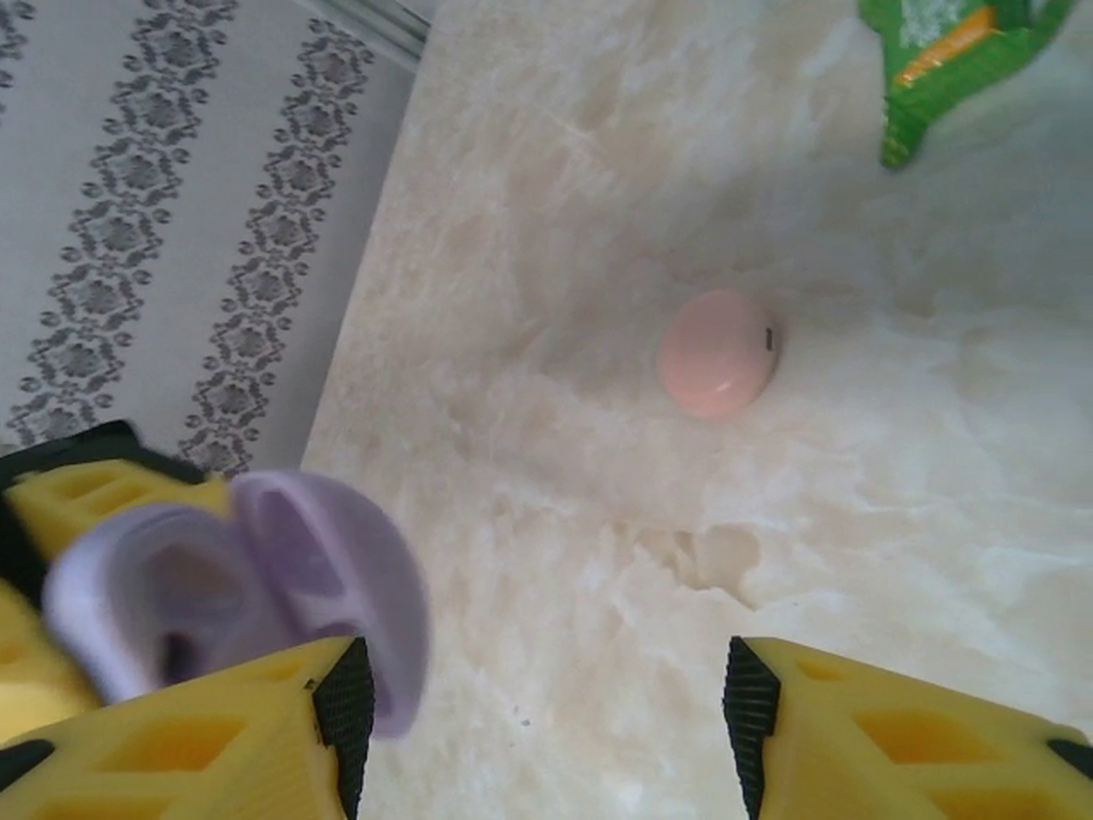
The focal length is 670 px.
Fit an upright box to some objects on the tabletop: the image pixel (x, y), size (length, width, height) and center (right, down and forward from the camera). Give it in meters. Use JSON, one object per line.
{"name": "pink round object", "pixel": [719, 351], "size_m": [0.045, 0.041, 0.021], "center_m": [0.067, -0.020, 0.255]}

